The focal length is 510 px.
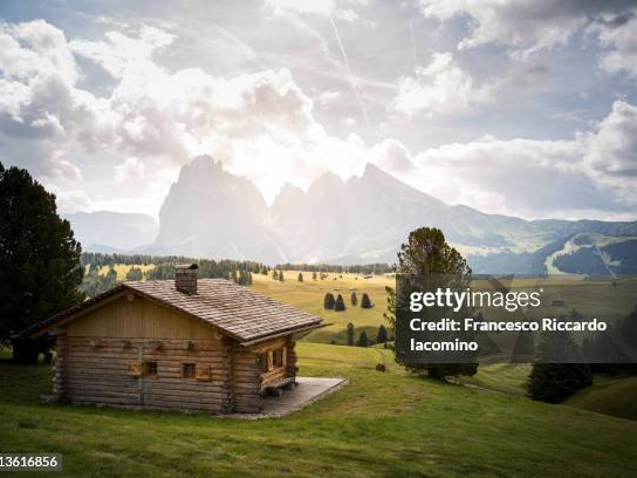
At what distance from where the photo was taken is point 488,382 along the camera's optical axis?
2719 inches

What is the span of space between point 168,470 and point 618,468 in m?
15.6

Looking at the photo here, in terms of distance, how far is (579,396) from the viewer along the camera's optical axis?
5408cm

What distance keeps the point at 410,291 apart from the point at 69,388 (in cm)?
2180

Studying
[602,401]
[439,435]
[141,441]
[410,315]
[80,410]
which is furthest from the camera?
[602,401]

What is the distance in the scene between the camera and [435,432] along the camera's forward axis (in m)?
19.8

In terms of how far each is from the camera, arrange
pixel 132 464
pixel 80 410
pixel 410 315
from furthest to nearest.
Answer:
pixel 410 315
pixel 80 410
pixel 132 464

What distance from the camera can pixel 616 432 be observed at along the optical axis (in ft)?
80.7

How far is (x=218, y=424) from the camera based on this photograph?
69.7 ft

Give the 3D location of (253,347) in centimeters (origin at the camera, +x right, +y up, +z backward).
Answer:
(-319, -533, -2529)

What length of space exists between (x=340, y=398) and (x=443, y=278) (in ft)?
41.0

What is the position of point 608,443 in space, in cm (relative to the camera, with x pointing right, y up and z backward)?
(1252, -883, -2181)

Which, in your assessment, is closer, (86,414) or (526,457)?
(526,457)

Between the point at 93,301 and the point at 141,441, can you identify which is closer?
the point at 141,441

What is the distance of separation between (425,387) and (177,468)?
862 inches

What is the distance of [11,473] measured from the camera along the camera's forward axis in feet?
38.0

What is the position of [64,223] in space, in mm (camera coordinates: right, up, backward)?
(-18873, 1168, -38682)

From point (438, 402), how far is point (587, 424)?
7.44 m

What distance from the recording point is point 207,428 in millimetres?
19502

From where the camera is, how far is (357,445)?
17.0 meters

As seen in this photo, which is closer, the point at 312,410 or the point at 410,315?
the point at 312,410

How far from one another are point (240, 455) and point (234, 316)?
12.0 metres

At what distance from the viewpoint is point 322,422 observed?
808 inches
